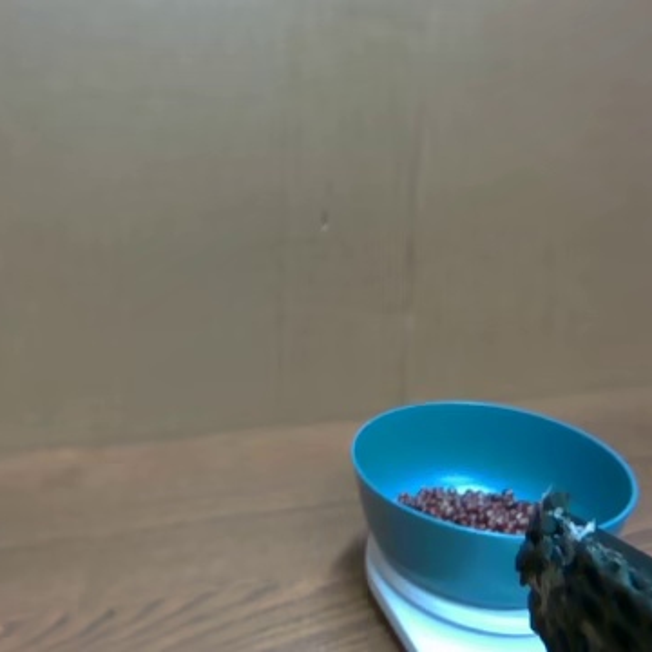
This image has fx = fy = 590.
lateral/vertical alignment correction for the white scale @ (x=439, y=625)
In millimeters, please. A rough figure will do. Positive means right and up.
109, -236
What is the Euclidean distance from the gripper fingertips to the blue bowl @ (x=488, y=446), in millimeters? A rough figure will do.
395
